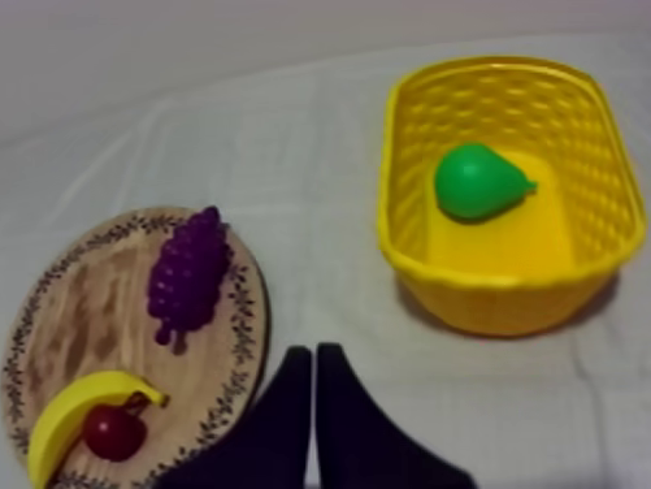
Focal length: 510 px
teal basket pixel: not found
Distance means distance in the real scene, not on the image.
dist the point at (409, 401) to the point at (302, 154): 28.6 centimeters
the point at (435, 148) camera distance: 46.0 centimeters
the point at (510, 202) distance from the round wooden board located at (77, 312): 43.5 centimeters
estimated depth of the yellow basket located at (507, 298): 29.7 centimeters
